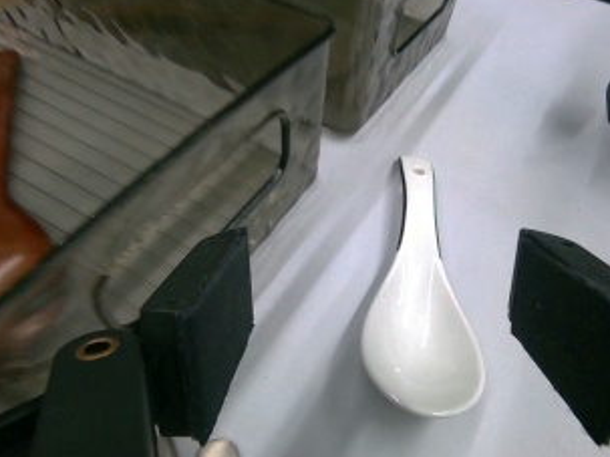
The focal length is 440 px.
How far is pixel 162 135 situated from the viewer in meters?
0.224

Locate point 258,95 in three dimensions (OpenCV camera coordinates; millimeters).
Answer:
(-13, -39, 130)

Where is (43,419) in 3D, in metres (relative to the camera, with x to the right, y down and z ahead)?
(-0.031, 0.023, 0.054)

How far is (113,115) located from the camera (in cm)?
23.2

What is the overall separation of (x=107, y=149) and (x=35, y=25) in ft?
0.353

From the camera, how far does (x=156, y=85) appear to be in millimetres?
241

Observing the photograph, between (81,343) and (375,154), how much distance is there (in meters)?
0.183

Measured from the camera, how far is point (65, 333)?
4.08 inches

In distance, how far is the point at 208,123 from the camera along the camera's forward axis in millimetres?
117

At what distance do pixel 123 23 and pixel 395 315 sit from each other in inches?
7.43

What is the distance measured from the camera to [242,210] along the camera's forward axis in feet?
0.513

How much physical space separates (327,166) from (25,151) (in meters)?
0.140

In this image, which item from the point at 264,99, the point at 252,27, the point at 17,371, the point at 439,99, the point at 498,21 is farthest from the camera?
the point at 498,21

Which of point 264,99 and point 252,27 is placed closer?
point 264,99

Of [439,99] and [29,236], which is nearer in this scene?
[29,236]

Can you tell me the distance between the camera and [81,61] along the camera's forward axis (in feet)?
0.843

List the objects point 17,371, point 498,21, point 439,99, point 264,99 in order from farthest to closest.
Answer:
1. point 498,21
2. point 439,99
3. point 264,99
4. point 17,371

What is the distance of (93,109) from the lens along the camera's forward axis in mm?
234

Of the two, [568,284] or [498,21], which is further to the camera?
[498,21]

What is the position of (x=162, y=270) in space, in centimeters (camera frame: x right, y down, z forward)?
(-3.5, 1.0, 11.1)

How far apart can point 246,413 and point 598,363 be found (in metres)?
0.112

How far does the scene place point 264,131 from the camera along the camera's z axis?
5.66 inches
